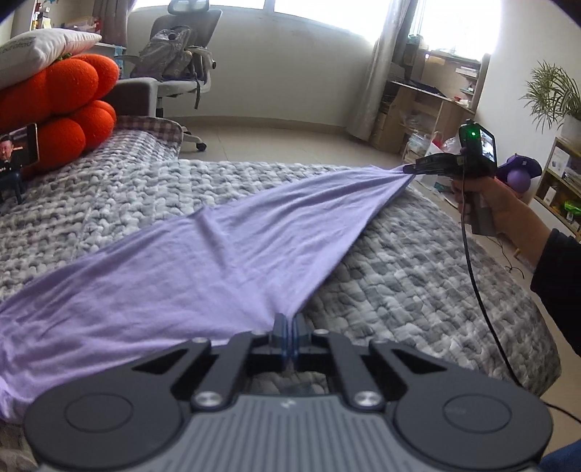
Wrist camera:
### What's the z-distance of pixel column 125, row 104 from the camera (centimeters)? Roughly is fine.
58cm.

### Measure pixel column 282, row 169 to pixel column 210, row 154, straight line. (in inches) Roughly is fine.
50in.

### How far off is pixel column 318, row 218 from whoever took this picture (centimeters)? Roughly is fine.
33cm.

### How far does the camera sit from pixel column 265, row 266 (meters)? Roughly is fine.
0.24m.

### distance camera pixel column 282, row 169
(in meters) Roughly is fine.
0.44m.

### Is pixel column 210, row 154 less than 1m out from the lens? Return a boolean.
False

